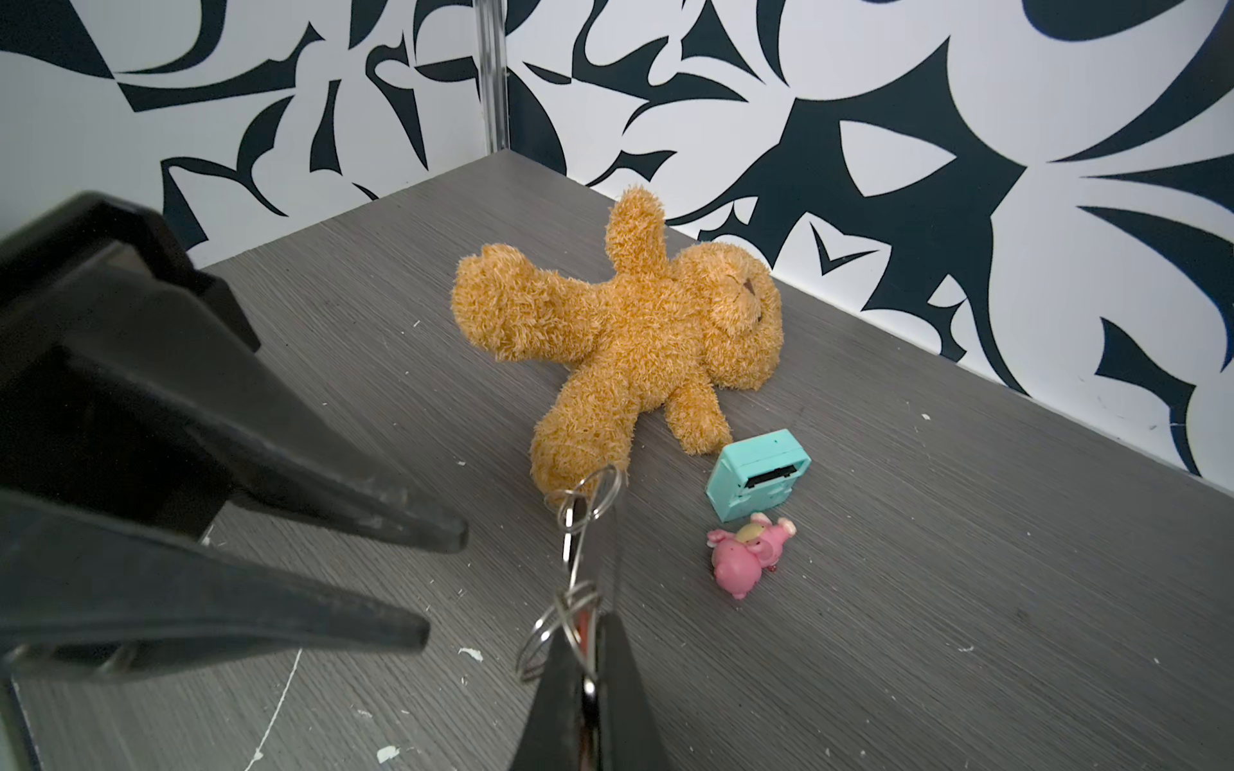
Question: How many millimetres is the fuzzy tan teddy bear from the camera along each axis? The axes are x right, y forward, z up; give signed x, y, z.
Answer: (61, 366, 44)

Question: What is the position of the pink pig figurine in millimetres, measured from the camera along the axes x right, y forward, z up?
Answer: (109, 297, -104)

